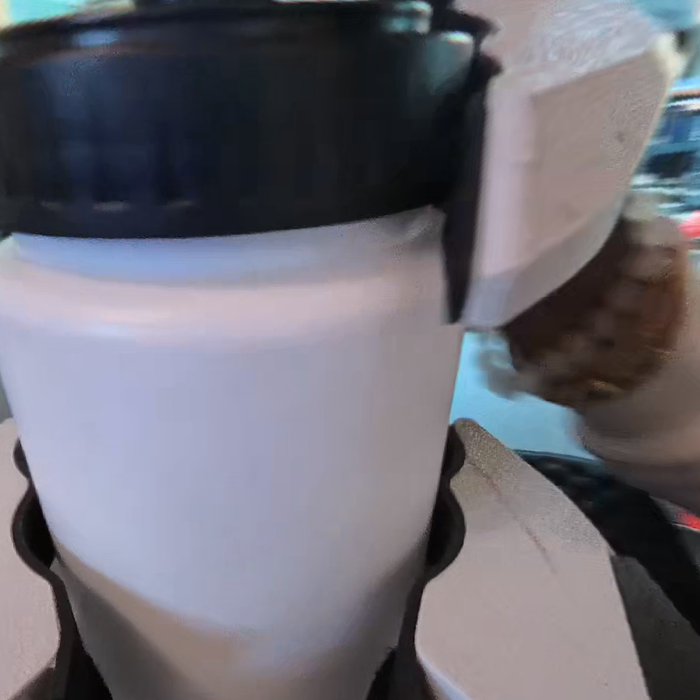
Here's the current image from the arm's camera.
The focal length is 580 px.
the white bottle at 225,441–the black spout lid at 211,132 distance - 31 mm
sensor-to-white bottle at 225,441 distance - 65 mm
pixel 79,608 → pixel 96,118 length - 72 mm
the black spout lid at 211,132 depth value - 56 mm
